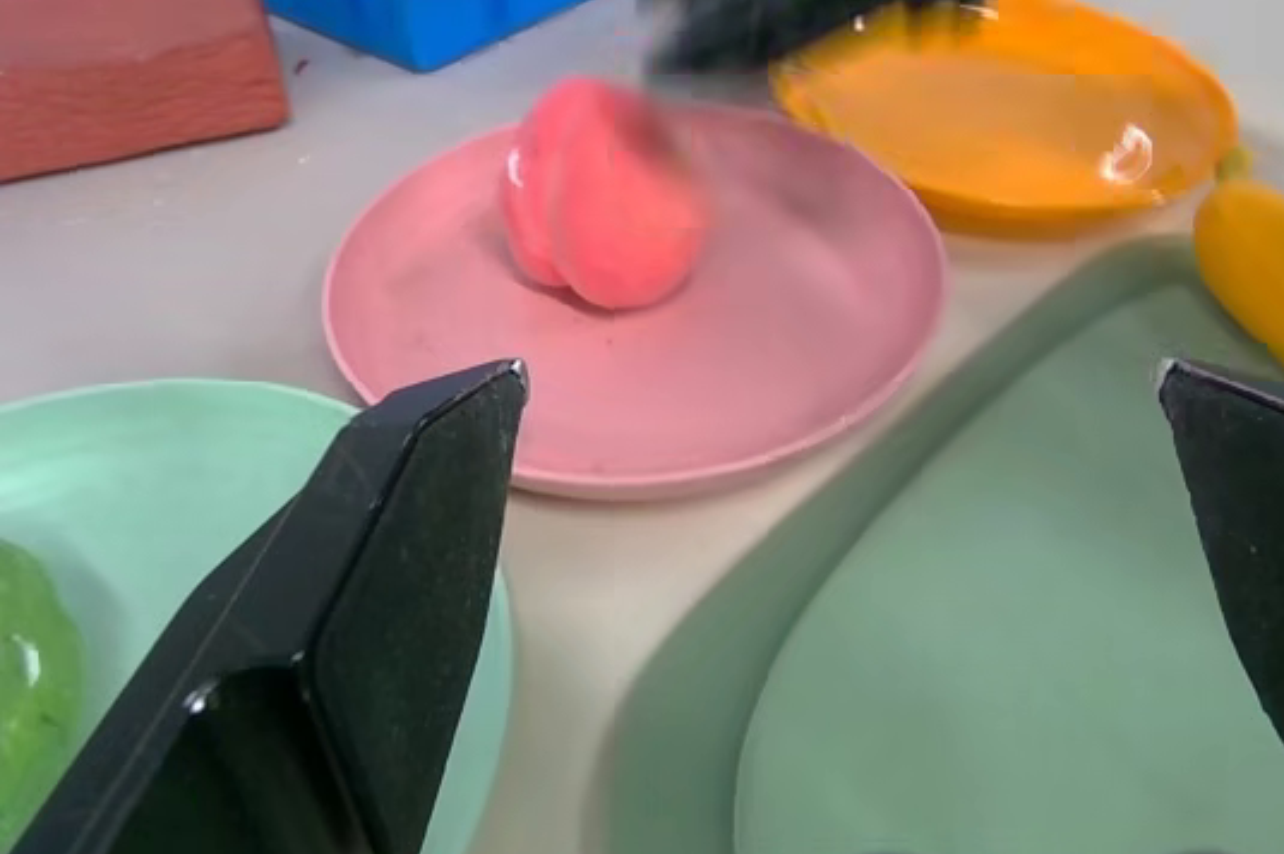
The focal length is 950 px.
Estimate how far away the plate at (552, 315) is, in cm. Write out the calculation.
Real size ≈ 18.7 cm
Opposite edges: (330, 341), (942, 270)
Size in the image = √((942 − 330)² + (341 − 270)²) = 616 px
Distance from the camera = focal length × real size ÷ size in the image = 950 × 18.7 ÷ 616 = 28.8 cm
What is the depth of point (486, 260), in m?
0.326
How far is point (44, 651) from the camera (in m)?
0.187
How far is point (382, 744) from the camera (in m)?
0.066
